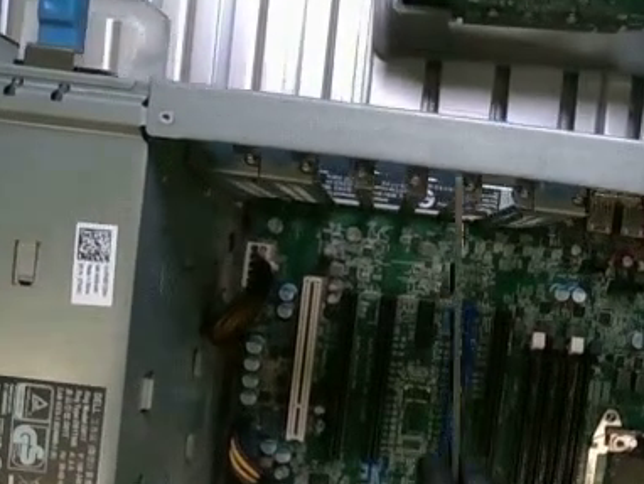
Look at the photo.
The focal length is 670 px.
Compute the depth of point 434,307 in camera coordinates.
Around 35 cm.
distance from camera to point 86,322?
I'd say 22 cm.
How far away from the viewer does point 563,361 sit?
Estimated at 34 cm.
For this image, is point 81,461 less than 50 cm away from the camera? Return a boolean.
true
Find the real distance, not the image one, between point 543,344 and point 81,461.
They're about 22 cm apart.
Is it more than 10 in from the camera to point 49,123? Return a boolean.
false
